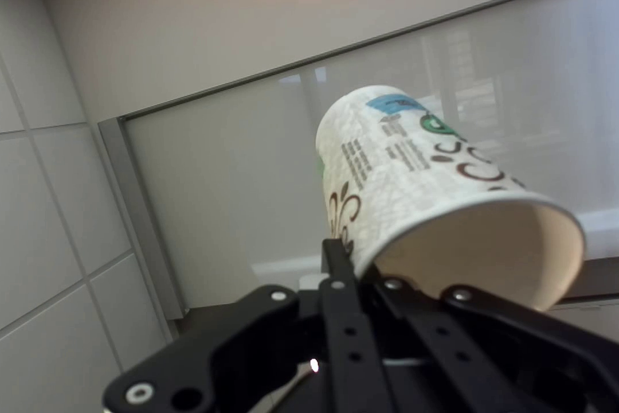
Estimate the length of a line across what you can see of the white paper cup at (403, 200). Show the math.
Real size ≈ 12.5 cm
Edges: (315, 136), (550, 307)
Size in pixels = √((550 - 315)² + (307 - 136)²) = 291 px
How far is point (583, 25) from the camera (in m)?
1.16
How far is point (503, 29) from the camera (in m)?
1.21
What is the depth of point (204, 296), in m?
1.69
